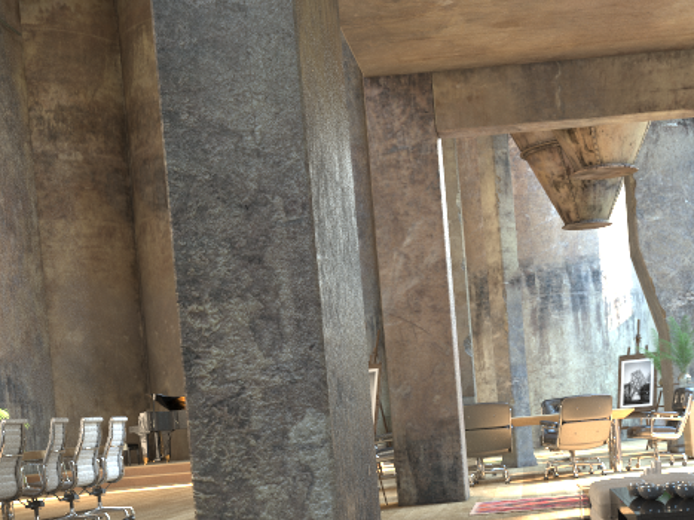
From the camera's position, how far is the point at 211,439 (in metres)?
4.09

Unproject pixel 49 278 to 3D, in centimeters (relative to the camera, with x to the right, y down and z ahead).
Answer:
(-576, 43, 2658)

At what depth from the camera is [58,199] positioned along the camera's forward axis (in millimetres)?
26901

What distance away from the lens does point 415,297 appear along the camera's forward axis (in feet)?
38.7

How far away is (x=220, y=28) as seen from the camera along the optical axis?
4.23 meters

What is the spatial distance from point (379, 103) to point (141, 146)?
1584cm

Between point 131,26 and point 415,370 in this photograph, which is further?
point 131,26

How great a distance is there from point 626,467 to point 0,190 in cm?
1459

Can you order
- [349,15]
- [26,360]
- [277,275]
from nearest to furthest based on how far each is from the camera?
[277,275], [349,15], [26,360]

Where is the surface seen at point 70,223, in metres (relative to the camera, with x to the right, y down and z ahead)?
(-5.40, -0.65, 26.93)

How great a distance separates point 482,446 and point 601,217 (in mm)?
8014

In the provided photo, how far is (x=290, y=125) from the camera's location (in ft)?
13.7

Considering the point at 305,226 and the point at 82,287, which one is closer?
the point at 305,226

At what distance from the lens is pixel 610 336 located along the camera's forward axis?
2507 centimetres

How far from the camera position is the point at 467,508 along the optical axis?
10.6 metres

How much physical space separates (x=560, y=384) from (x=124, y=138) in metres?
10.4

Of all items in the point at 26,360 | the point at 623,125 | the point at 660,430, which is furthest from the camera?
the point at 26,360

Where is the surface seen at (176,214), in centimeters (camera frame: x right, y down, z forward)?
(-52, -13, 418)

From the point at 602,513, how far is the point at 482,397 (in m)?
19.1

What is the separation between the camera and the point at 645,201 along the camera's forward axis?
18.0m

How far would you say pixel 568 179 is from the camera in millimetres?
20624

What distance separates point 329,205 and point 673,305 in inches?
553
